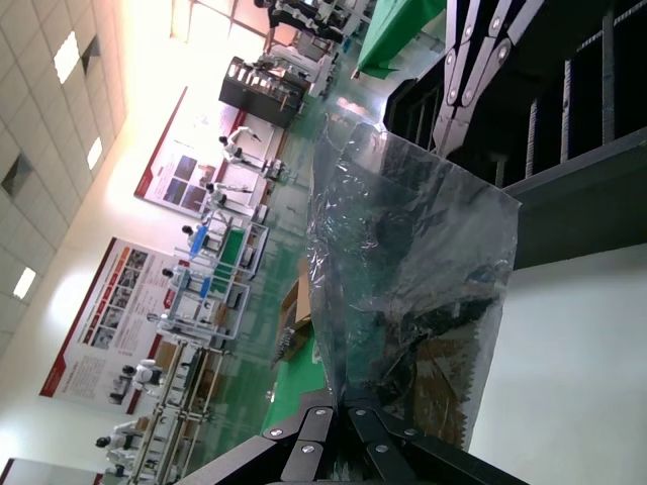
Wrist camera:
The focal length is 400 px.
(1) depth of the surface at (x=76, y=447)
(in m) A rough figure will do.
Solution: That's 6.42 meters.
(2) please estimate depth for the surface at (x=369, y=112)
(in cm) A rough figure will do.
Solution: Somewhere near 403 centimeters.
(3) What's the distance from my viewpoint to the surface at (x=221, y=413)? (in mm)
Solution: It's about 5677 millimeters away.
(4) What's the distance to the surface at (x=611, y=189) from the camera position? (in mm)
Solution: Maybe 321 millimeters.
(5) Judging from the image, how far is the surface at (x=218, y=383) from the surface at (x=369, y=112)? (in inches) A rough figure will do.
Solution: About 192 inches.
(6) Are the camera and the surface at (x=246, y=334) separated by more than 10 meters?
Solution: Nope
